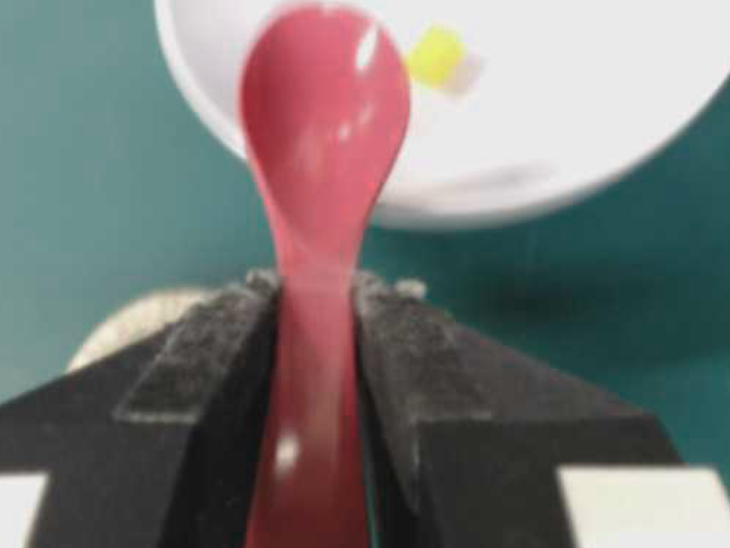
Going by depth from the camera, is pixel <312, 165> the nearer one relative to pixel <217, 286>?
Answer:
yes
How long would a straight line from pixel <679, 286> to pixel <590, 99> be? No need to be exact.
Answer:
about 2 in
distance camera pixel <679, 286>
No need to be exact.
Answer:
about 11 in
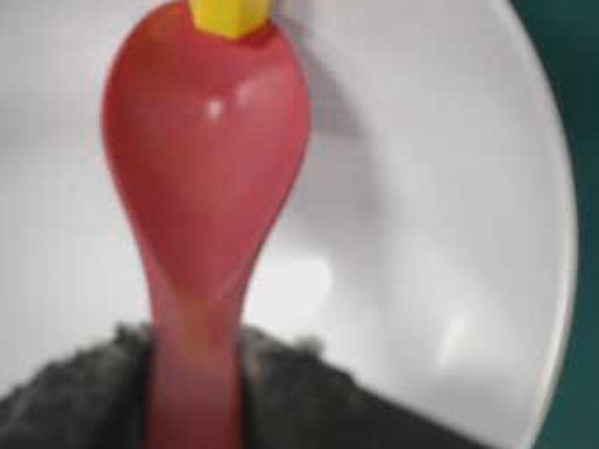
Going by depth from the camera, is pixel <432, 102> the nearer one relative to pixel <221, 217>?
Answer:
no
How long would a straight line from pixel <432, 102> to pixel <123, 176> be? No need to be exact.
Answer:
about 3 in
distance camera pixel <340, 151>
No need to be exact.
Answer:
about 9 in
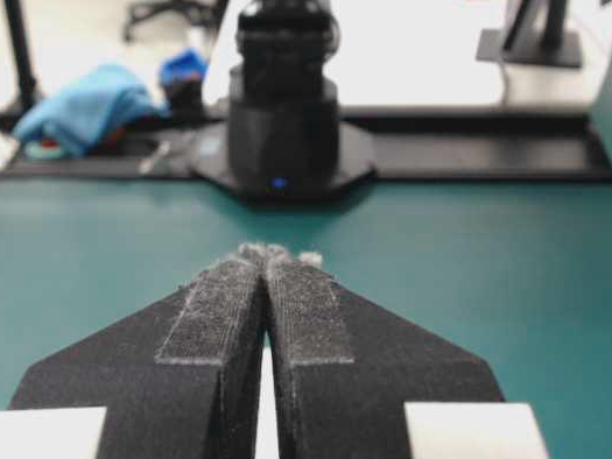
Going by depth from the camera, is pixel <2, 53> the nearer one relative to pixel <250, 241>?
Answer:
no
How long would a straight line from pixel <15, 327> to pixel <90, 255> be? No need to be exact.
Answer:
about 5 in
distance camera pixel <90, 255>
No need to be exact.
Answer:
about 27 in
